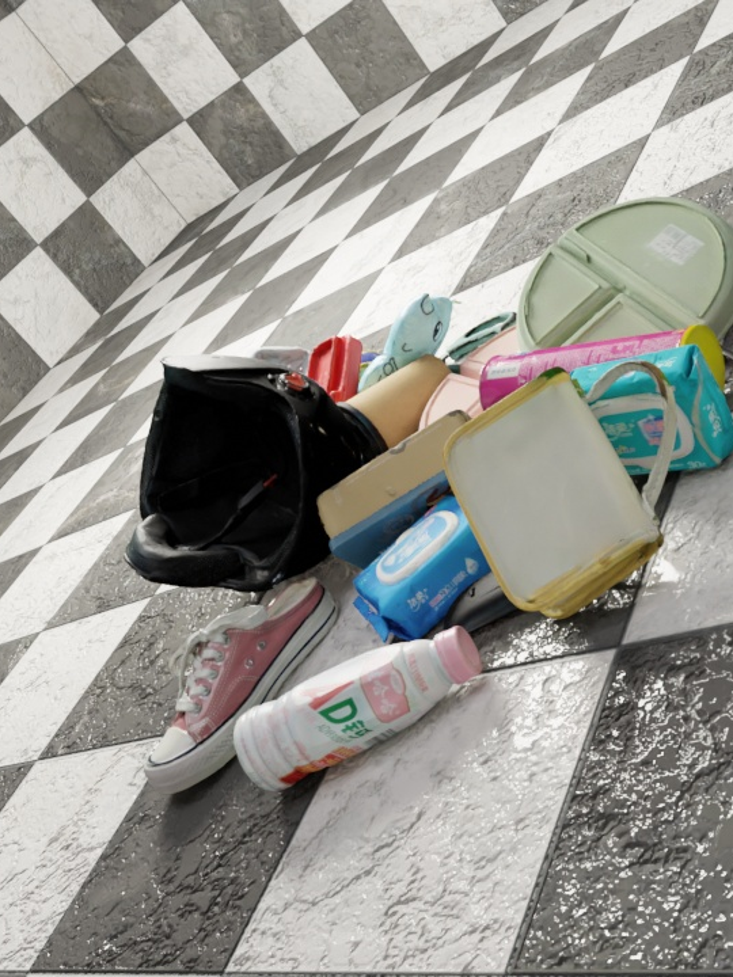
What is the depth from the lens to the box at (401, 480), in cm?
113.5
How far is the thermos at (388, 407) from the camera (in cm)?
135.3
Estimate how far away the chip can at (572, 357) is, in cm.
107.7
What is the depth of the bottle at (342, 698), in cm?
95.1
